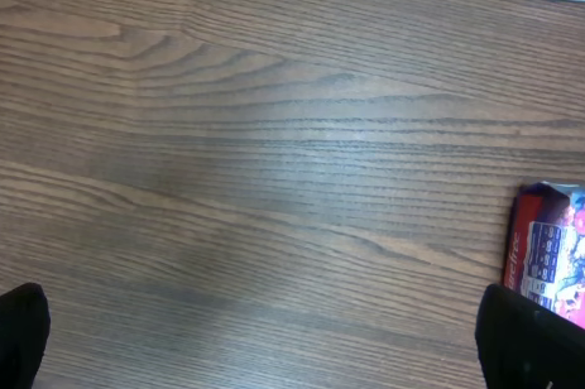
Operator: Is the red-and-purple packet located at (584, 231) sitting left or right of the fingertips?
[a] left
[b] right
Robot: b
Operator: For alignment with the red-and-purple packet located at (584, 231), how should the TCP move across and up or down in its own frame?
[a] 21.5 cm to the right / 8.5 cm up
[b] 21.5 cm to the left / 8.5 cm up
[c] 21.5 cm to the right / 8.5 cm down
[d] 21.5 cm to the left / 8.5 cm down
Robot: c
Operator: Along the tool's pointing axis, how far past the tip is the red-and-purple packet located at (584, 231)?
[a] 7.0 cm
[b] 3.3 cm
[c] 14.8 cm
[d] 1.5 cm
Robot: c
